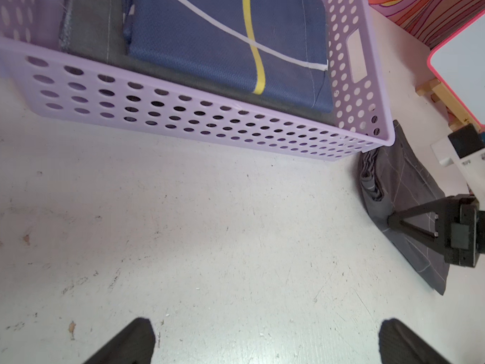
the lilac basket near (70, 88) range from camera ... 0.14 metres
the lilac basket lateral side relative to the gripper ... left
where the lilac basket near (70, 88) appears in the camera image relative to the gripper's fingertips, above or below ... above
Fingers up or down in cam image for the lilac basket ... up
